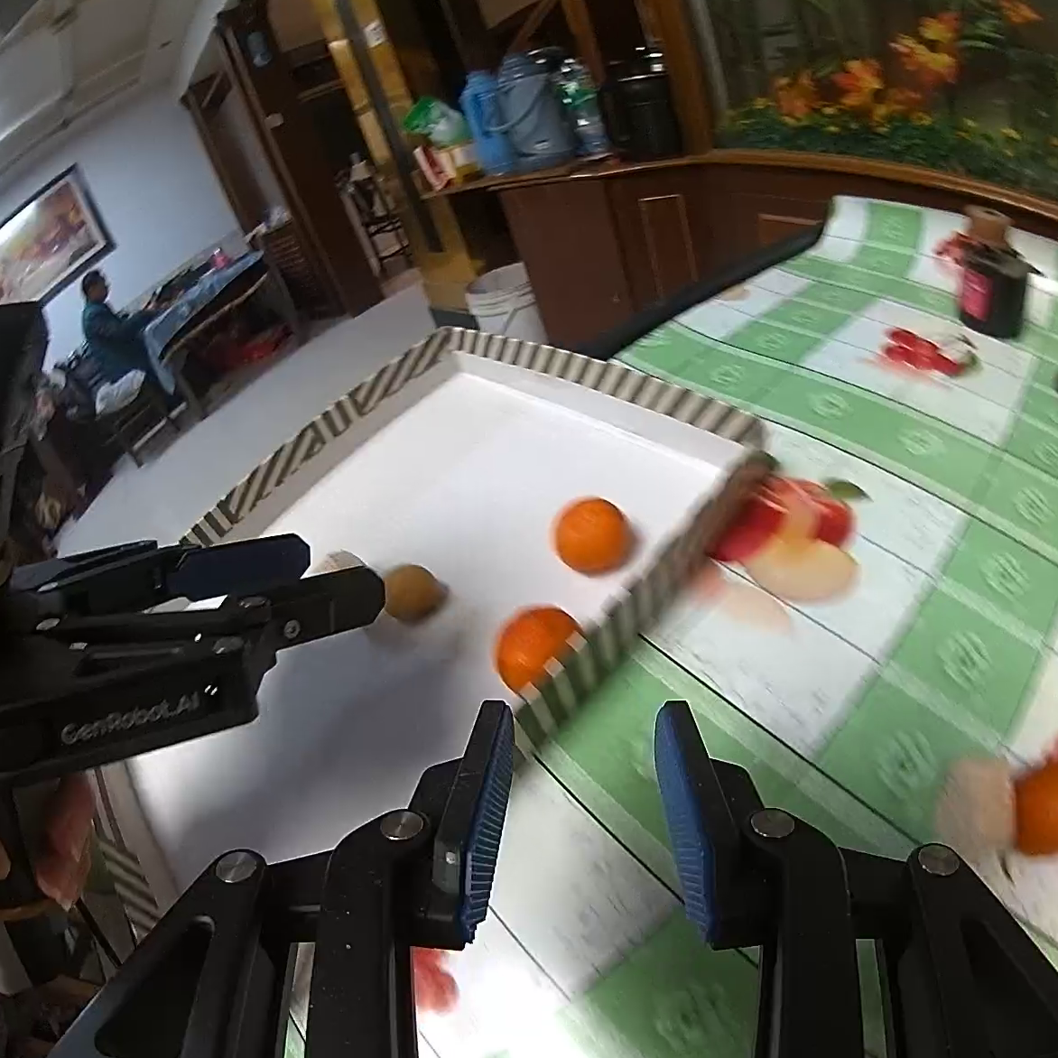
viewer distance to the small brown round fruit at (412, 594): 22.3 cm
object width the small brown round fruit at (412, 594): 2.5 cm
